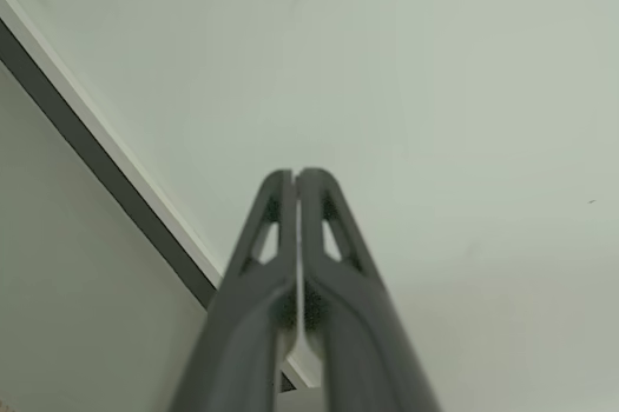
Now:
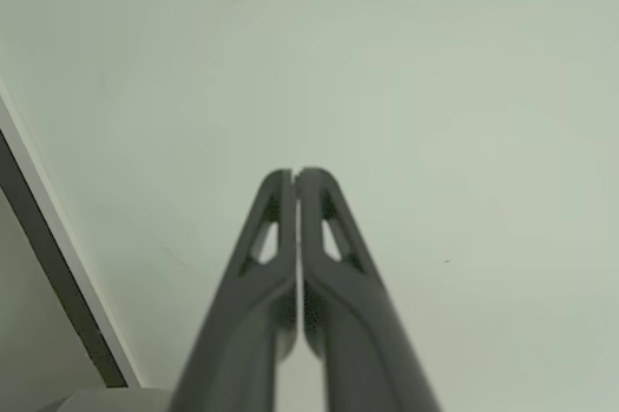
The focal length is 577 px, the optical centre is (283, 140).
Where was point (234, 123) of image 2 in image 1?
[333, 110]
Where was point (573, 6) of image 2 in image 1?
out of view
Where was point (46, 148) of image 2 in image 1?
[166, 179]
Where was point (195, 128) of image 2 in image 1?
[297, 126]
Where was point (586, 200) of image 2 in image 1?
out of view
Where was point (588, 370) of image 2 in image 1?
out of view
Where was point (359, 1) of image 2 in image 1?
out of view
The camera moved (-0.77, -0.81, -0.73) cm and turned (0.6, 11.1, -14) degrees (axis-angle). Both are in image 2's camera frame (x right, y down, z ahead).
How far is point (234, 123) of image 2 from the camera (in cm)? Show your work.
Match in image 1: (333, 110)
Lens distortion: small
With the camera's turn undone = (333, 110) rotated by (-0.6, -11.1, 14) degrees = (227, 115)
Parallax in y = 115 - 123 = -8 px, too small to triangulate
Estimated depth: about 71.0 cm
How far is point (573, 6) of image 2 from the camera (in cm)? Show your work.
Match in image 1: out of view, so can't triangulate
Estimated depth: about 60.5 cm
